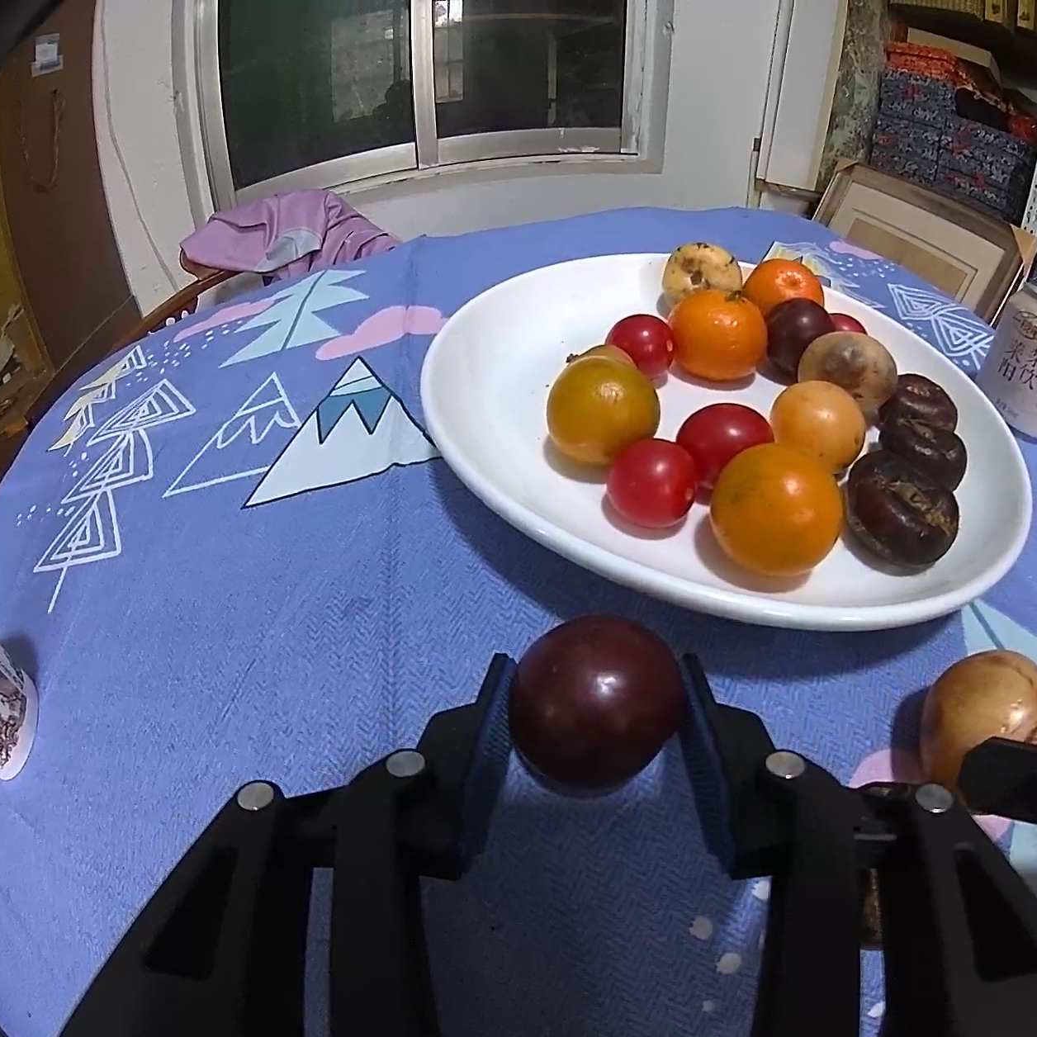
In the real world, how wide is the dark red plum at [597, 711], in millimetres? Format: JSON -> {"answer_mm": 40}
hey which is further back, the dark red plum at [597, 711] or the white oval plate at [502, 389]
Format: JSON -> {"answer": "white oval plate"}
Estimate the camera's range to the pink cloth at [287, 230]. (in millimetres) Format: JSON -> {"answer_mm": 656}
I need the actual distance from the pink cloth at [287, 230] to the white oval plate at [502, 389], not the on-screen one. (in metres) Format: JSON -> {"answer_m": 0.845}
